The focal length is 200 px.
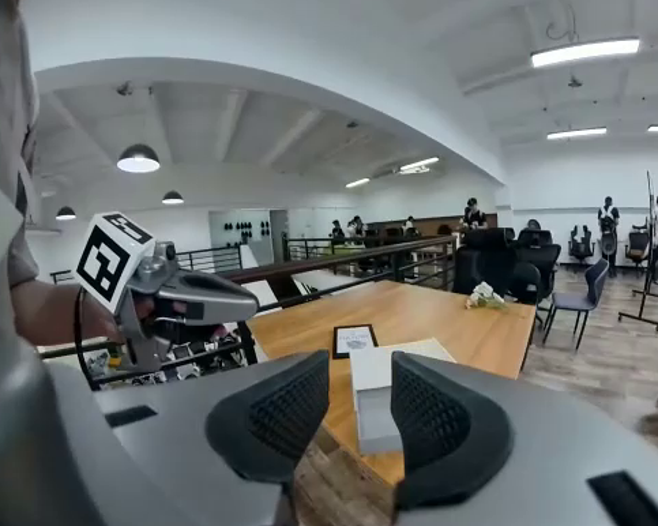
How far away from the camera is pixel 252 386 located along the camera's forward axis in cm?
6.4

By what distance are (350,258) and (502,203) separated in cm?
512.9

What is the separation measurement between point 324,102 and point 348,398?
5.656 feet

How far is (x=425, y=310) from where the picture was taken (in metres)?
0.86

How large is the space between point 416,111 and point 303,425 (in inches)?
95.55

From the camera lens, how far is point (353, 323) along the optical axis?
2.706 feet

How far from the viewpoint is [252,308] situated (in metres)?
0.22

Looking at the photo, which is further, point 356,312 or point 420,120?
point 420,120

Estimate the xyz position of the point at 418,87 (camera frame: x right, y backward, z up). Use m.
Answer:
(0.915, -1.686, 1.931)

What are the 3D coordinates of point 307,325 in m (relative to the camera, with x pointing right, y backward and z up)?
(-0.094, -0.857, -0.259)

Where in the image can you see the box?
[379,365]

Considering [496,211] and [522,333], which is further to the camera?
[496,211]

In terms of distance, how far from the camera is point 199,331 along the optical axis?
20.3cm

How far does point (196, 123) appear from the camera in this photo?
3503 millimetres

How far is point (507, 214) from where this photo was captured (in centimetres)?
399.6

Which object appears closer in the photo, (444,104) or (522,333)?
(522,333)

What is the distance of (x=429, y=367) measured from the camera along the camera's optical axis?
73 mm

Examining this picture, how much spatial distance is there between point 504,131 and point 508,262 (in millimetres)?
4448
